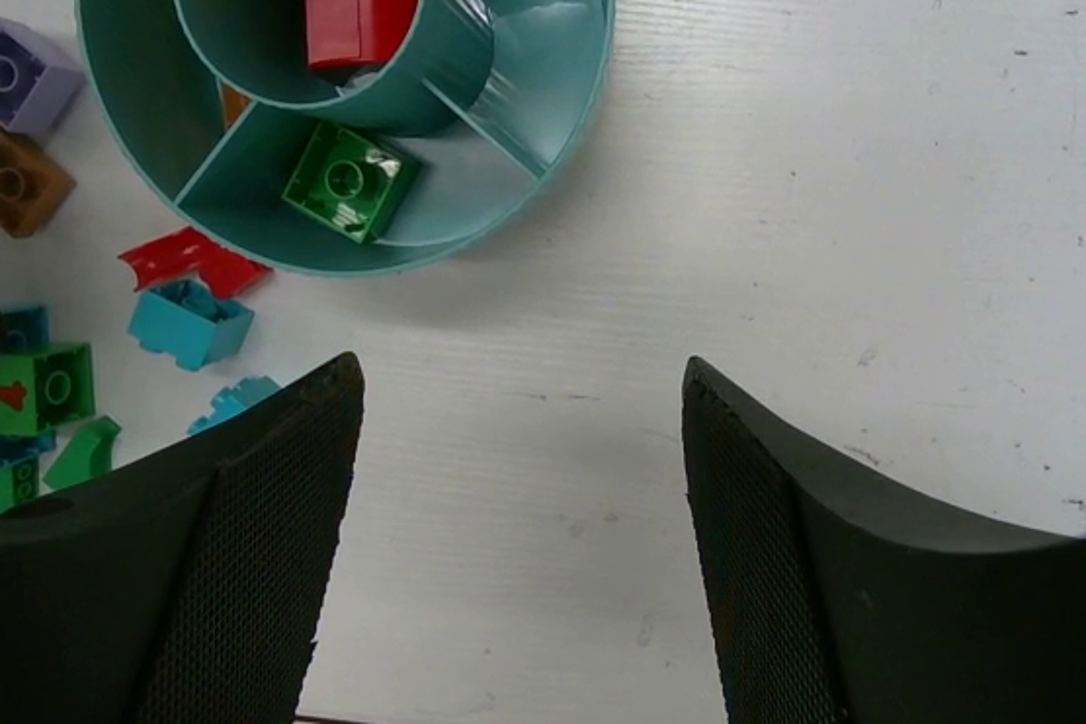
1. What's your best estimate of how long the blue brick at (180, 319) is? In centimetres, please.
~4.2 cm
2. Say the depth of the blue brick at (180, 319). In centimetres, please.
~28.6 cm
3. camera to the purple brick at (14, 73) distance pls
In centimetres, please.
~29.9 cm
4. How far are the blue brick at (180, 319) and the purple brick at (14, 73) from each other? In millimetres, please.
~122 mm
